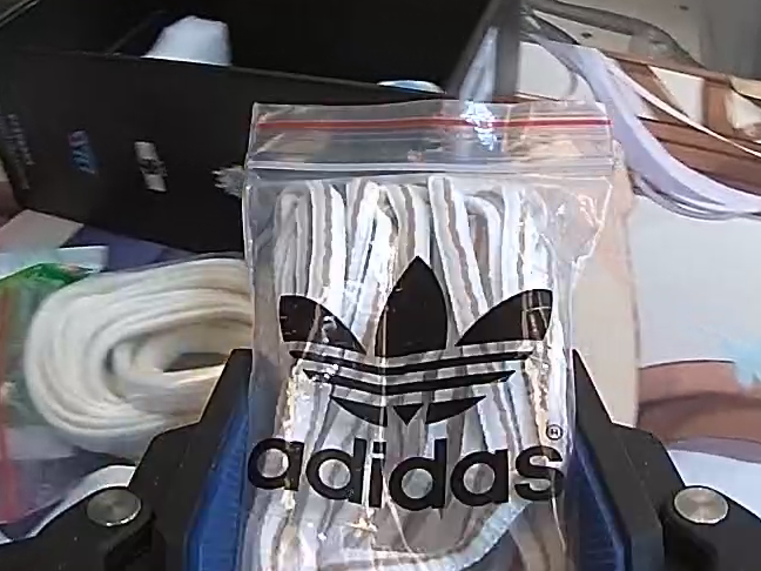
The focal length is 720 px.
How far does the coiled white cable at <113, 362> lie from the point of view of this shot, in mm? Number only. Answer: 166
